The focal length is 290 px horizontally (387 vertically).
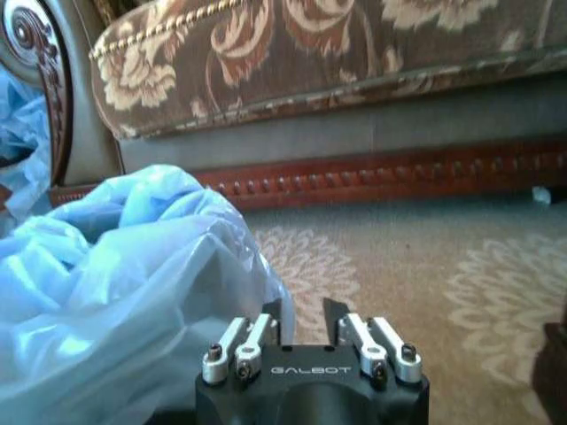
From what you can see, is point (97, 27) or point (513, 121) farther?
point (97, 27)

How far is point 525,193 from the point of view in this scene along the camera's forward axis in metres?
0.762

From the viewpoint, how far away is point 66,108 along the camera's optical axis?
0.756 m

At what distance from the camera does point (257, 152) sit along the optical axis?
709 mm

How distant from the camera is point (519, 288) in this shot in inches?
19.94

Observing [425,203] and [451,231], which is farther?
[425,203]

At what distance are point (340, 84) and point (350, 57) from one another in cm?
3.9

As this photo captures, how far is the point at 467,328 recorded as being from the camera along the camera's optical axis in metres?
0.460

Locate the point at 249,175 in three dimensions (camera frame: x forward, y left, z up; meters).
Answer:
(0.722, 0.094, 0.081)

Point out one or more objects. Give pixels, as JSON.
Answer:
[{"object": "puffed film", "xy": [124, 274]}]

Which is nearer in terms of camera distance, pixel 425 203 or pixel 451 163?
pixel 451 163

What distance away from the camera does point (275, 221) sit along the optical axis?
853 mm

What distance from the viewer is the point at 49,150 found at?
1.031 metres

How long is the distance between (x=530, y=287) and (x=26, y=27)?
1.176 m

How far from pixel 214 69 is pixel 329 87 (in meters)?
0.235

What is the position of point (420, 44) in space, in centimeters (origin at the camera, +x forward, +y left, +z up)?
(49.9, -23.3, 22.8)

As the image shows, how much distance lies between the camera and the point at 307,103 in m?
0.575

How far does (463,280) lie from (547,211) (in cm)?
32.9
